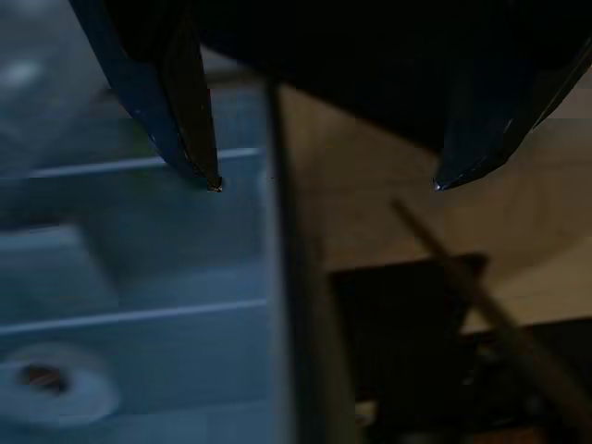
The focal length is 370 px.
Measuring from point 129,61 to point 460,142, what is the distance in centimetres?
7.8

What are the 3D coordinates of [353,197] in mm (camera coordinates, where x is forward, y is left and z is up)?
(907, -134, 75)

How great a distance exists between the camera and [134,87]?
0.069m

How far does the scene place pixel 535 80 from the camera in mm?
69

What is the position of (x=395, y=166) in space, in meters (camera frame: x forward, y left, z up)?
(0.872, -0.228, 0.147)

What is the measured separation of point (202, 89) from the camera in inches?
3.40

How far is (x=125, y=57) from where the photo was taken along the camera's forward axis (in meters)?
0.064

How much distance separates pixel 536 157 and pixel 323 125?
53.9 cm

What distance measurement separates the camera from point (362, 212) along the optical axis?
0.934 m

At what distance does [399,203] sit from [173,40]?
904 mm

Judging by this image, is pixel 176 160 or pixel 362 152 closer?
pixel 176 160

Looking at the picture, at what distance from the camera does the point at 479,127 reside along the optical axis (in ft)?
0.278

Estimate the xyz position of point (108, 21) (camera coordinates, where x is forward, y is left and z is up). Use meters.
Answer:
(0.060, 0.032, 0.034)

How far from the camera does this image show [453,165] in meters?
0.102

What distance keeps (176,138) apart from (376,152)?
0.812 m

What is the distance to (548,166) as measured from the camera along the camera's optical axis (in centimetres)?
92.0

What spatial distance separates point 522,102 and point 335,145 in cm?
77.7

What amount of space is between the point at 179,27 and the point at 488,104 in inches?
2.62

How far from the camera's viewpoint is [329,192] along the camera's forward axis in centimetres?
89.4

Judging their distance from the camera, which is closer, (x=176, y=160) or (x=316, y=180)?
(x=176, y=160)
